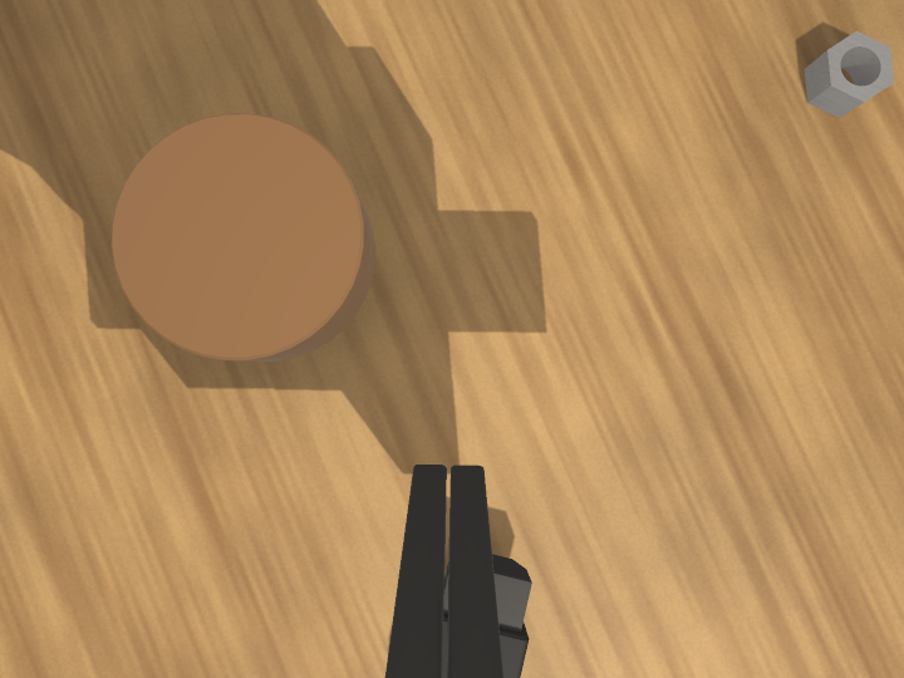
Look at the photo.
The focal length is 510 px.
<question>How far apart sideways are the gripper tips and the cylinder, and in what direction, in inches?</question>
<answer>The left-right offset of the cylinder with respect to the end effector is 1.8 inches to the left.</answer>
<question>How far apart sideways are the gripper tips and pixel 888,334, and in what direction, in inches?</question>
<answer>Laterally, pixel 888,334 lies away from the gripper tips by 4.5 inches to the right.</answer>
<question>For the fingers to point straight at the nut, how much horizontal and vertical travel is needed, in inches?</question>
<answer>For a straight-on approach to the nut, shift the end effector 4.2 inches to the right and 3.7 inches up.</answer>
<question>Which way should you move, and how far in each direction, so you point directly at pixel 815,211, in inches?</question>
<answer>To line the gripper up with pixel 815,211, it should move 3.8 inches to the right and 2.3 inches up.</answer>
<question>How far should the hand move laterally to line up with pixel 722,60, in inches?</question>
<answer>The off-center distance of pixel 722,60 from the gripper centerline is 2.9 inches to the right.</answer>
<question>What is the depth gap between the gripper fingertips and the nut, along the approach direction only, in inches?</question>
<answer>The approach depth from the fingertips to the nut is about 2.2 inches.</answer>
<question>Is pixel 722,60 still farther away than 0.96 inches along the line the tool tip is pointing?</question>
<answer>Yes</answer>
